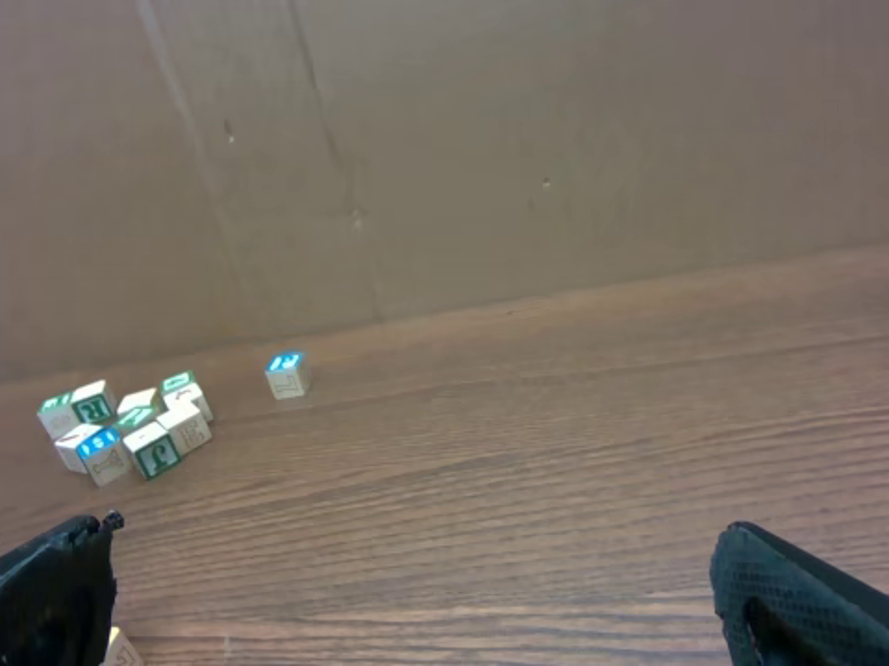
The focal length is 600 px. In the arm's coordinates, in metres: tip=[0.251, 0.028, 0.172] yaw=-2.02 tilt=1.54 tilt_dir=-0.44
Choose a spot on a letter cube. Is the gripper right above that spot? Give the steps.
Letter cube: pixel (149, 443)
Where the gripper would land: below the image
Error right in the image ~ -0.265 m
Error up in the image ~ 0.314 m
Image right, in the arm's axes = (cos(yaw), sin(yaw)) = (cos(-2.02), sin(-2.02)) = (-0.434, -0.901)
Image up, in the arm's axes = (-sin(yaw), cos(yaw)) = (0.901, -0.434)
Move = error right * image right + error up * image up = -0.265 * (-0.434, -0.901) + 0.314 * (0.901, -0.434) = (0.398, 0.102) m
Goal = tip + move = (0.251, 0.028) + (0.398, 0.102) = (0.649, 0.130) m
Distance to move = sqrt(0.398**2 + 0.102**2) = 0.411 m
Lined up (within 0.02 m)? 0.411 >= 0.02, so no
